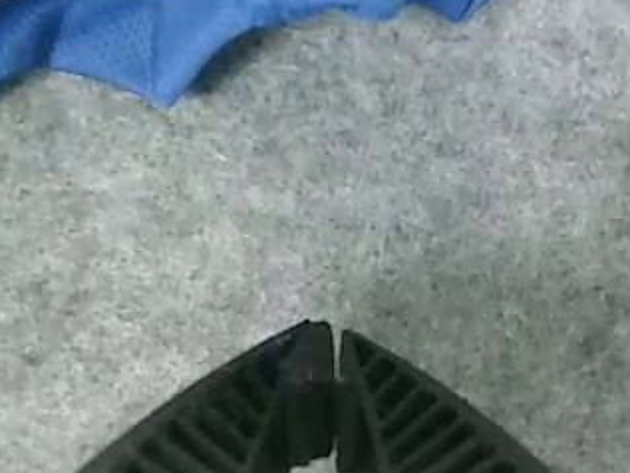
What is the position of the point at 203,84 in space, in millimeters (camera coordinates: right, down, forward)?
(-18, -24, 144)

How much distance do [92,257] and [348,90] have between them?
0.05 metres

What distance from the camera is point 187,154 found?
14.4cm

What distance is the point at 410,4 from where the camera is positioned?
0.14 meters

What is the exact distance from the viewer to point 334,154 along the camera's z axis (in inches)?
5.54

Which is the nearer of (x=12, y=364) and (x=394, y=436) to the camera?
(x=394, y=436)

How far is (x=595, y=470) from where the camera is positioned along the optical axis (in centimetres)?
13.2

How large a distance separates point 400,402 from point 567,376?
0.03 meters

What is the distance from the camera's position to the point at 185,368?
0.14m

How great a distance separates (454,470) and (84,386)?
69 millimetres

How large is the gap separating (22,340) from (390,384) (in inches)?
2.51

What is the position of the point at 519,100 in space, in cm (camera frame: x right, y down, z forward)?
(3.2, -2.1, 13.7)

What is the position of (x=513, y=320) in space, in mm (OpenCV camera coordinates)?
(30, 13, 135)

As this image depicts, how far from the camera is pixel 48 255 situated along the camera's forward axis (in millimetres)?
147

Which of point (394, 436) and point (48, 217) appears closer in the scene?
point (394, 436)

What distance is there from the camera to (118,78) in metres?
0.14

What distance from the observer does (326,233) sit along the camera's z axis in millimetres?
140

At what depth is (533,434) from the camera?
0.13m

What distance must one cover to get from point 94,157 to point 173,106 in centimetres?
1.5

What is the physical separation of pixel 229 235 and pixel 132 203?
1.6 cm
